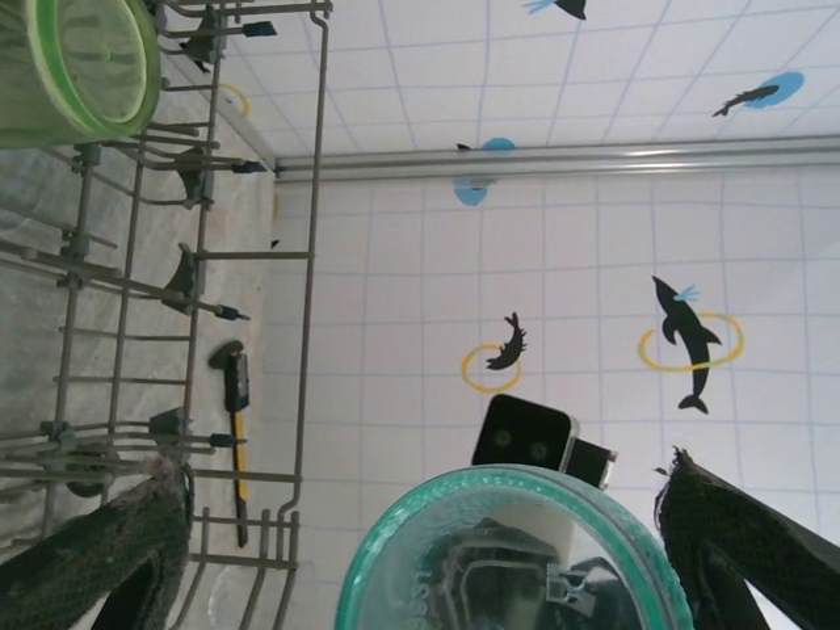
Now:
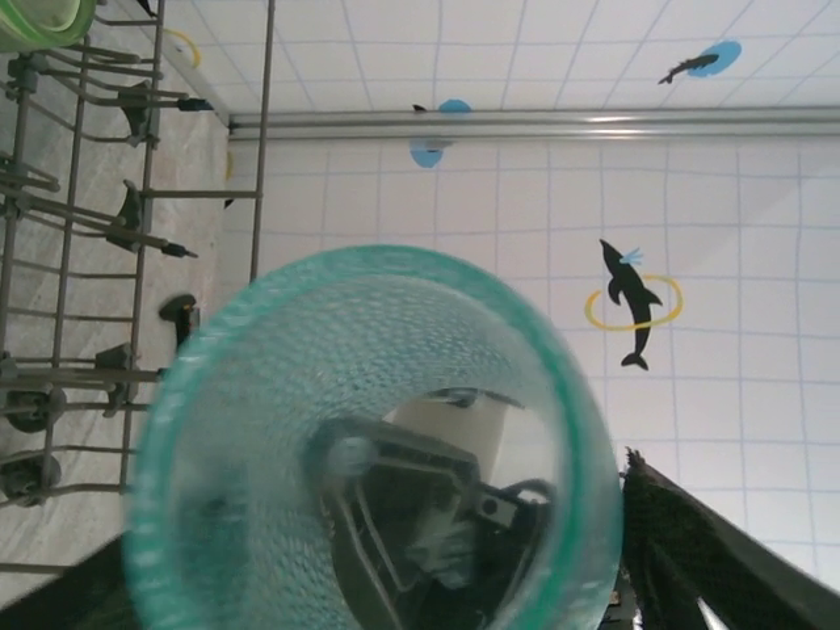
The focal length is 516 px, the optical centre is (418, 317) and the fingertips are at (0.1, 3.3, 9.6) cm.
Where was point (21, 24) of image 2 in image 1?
[88, 118]
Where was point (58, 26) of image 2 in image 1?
[122, 117]
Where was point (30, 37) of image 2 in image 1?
[96, 130]
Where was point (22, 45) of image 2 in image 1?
[88, 137]
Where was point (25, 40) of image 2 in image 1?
[91, 133]
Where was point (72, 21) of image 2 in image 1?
[137, 111]
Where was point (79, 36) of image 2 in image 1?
[142, 124]
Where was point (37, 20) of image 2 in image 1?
[103, 113]
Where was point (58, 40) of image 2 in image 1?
[122, 130]
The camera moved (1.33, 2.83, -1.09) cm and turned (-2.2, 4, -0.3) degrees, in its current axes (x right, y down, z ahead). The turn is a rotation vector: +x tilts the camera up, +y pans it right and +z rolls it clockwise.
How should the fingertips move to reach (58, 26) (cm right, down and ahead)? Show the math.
Match in image 1: (122, 117)
Lens distortion: small
With the camera's turn undone = (122, 117) rotated by (2.2, -4, 0.3) degrees = (68, 83)
Parallax in y = 83 - 26 = 57 px
Pixels from centre = 83 - 317 = -234 px
Depth = (focal length × move down - pixels from centre × move ahead) / parallax = (516 × 2.83 - (-234) × (-1.09)) / 57 = (1460.28 - 255.06) / 57 = 1205.22 / 57 = 21.1 cm
Right of the camera ≈ -14.9 cm
Down from the camera ≈ -12.0 cm
From the fingertips = (right, down, depth) - fingertips = (-14.9, -12.0, 21.1) - (0.1, 3.3, 9.6) = (-15.0, -15.3, 11.5) cm
Is that point where the fingertips would close? no
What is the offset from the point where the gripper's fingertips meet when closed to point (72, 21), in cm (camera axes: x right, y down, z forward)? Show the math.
Match in image 1: (137, 111)
Lens distortion: small
With the camera's turn undone = (137, 111) rotated by (2.2, -4, 0.3) degrees = (84, 77)
Parallax in y = 77 - 21 = 56 px
Pixels from centre = 77 - 317 = -240 px
Depth = (focal length × move down - pixels from centre × move ahead) / parallax = (516 × 2.83 - (-240) × (-1.09)) / 56 = (1460.28 - 261.6) / 56 = 1198.68 / 56 = 21.4 cm
Right of the camera ≈ -14.5 cm
Down from the camera ≈ -12.4 cm
From the fingertips = (right, down, depth) - fingertips = (-14.5, -12.4, 21.4) - (0.1, 3.3, 9.6) = (-14.6, -15.7, 11.8) cm
Is that point where the fingertips would close? no
